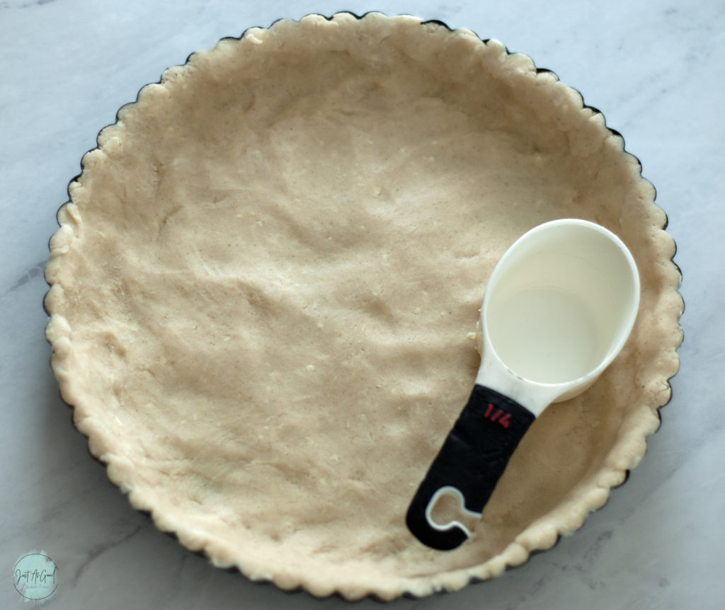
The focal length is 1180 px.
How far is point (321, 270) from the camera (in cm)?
48.5
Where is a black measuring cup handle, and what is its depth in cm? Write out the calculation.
Position in the image: (469, 462)
Opposite edges: (423, 542), (507, 397)
Span in pixels = √((507 − 423)² + (542 − 397)²) = 168 px
True span ≈ 6.2 cm
Distance from the camera = focal length × true span ÷ span in pixels = 1180 × 6.2 ÷ 168 = 43.5 cm
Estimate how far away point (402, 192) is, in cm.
49.5
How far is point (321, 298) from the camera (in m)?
0.481
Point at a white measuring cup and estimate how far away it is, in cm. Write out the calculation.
Position in the image: (531, 358)
Opposite edges: (426, 543), (603, 227)
Span in pixels = √((603 − 426)² + (543 − 227)²) = 362 px
True span ≈ 14.0 cm
Distance from the camera = focal length × true span ÷ span in pixels = 1180 × 14.0 ÷ 362 = 45.6 cm
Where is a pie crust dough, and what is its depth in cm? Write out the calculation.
Position in the image: (340, 296)
Opposite edges: (62, 383), (654, 195)
Span in pixels = √((654 − 62)² + (383 − 195)²) = 621 px
True span ≈ 25.0 cm
Distance from the camera = focal length × true span ÷ span in pixels = 1180 × 25.0 ÷ 621 = 47.5 cm
